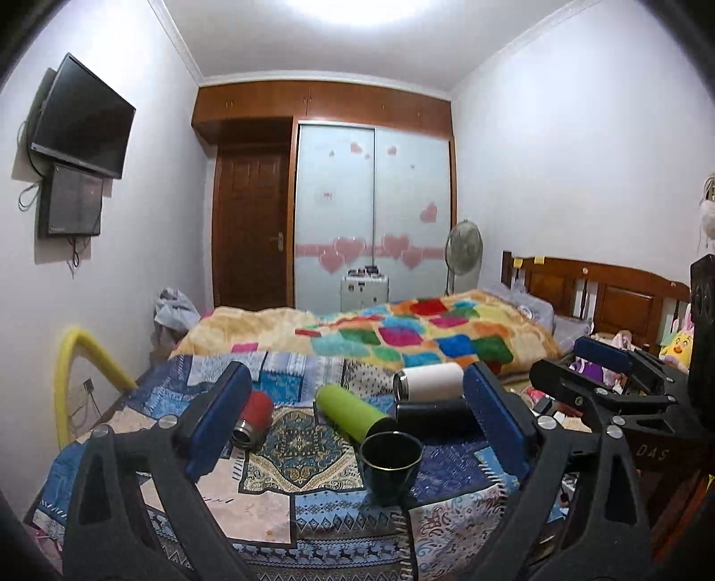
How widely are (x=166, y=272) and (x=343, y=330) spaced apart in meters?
1.682

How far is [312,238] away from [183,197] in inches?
50.63

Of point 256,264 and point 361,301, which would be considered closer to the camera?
point 361,301

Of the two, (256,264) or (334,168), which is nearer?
(334,168)

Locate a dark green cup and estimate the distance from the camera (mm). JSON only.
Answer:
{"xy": [391, 463], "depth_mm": 300}

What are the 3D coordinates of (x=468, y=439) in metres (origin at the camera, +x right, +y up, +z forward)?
(0.187, -0.261, 0.393)

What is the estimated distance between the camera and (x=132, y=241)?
1.262m

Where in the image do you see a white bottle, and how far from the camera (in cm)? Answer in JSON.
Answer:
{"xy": [429, 382], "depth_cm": 49.5}

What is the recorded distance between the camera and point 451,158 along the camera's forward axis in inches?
95.59

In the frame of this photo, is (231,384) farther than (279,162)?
No

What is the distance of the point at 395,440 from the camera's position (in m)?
0.303

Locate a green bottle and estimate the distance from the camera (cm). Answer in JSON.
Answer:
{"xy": [351, 414], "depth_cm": 41.4}

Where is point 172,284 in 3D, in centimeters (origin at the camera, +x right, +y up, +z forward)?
(-153.8, 3.1, 189.7)

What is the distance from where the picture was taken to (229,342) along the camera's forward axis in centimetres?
83.8

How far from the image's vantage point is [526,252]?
160.0 centimetres

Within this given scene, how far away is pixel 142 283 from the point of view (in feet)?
4.647

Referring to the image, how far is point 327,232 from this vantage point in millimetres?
2344

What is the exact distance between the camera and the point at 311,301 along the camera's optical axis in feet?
7.855

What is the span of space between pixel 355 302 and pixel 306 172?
1220mm

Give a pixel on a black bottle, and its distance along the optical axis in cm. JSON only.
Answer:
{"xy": [431, 416], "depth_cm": 40.2}

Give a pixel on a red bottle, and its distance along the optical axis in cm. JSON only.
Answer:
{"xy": [253, 418], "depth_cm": 38.5}

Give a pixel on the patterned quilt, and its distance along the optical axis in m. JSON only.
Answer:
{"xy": [286, 514], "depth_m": 0.235}

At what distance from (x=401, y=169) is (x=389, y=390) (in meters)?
2.157
